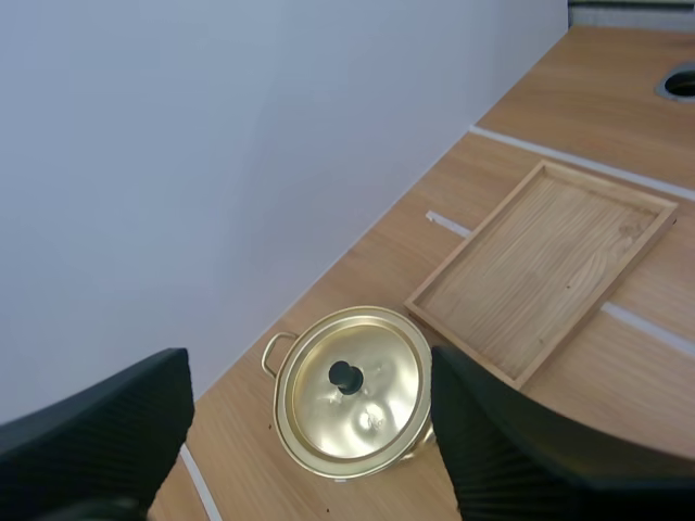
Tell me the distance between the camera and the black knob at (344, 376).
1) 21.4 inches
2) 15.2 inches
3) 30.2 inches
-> 2
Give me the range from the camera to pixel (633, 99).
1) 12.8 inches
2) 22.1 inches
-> 2
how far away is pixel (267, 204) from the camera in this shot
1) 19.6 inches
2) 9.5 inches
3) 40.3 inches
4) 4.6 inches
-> 1
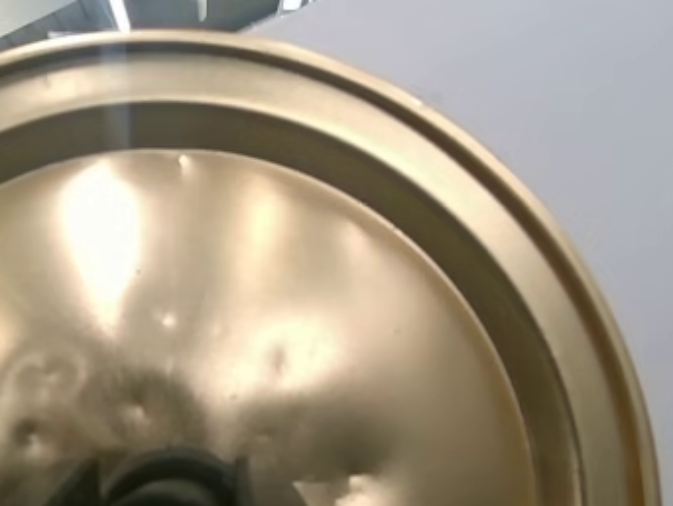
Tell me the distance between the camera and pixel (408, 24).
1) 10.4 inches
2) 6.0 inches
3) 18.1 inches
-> 3
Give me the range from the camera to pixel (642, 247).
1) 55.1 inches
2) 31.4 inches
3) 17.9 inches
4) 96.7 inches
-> 3
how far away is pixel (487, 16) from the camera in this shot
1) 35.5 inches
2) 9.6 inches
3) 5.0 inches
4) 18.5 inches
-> 4
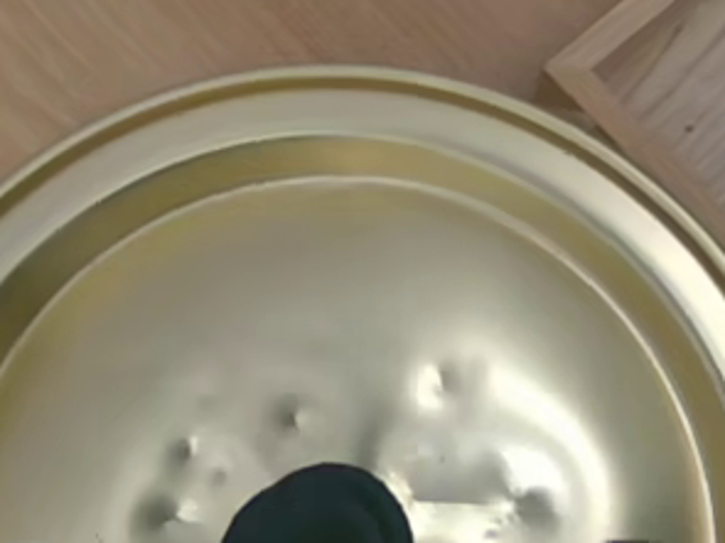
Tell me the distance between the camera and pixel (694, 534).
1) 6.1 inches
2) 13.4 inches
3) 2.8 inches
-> 1
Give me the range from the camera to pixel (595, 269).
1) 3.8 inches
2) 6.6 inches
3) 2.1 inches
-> 2
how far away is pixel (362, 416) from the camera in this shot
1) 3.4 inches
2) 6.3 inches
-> 2
